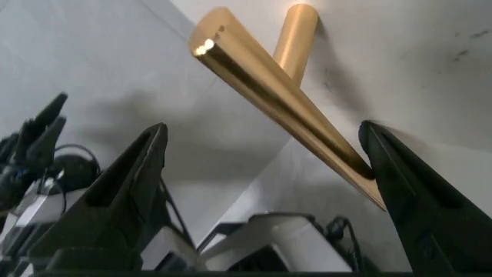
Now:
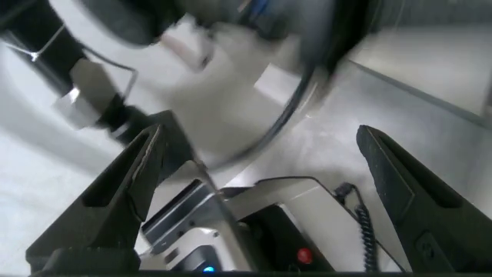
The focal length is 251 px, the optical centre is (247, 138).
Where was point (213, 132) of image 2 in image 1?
[204, 167]
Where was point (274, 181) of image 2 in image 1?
[266, 218]
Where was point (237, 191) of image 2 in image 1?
[232, 228]
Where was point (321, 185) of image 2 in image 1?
[312, 223]
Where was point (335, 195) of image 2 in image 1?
[327, 234]
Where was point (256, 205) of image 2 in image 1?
[249, 246]
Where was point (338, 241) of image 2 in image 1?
out of view
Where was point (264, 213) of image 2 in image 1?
[258, 254]
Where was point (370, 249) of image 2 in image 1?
out of view
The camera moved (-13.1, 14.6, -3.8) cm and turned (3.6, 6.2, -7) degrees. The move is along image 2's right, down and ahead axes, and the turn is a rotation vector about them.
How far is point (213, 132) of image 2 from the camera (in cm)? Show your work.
Same point in image 1: (204, 167)
Lens distortion: small
With the camera's turn undone = (204, 167) rotated by (-3.6, -6.2, 7) degrees = (171, 177)
Disparity in y = 177 - 132 = 45 px
Pixels from centre = 177 - 138 = 39 px
Depth = (focal length × move down - pixels from centre × move ahead) / disparity = (251 × 14.6 - 39 × (-3.8)) / 45 = (3664.6 - (-148.2)) / 45 = 3812.8 / 45 = 84.7 cm
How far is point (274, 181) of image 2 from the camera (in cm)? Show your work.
Same point in image 1: (266, 218)
Lens distortion: small
With the camera's turn undone = (266, 218) rotated by (-3.6, -6.2, 7) degrees = (228, 236)
Disparity in y = 236 - 181 = 55 px
Pixels from centre = 236 - 138 = 98 px
Depth = (focal length × move down - pixels from centre × move ahead) / disparity = (251 × 14.6 - 98 × (-3.8)) / 55 = (3664.6 - (-372.4)) / 55 = 4037 / 55 = 73.4 cm
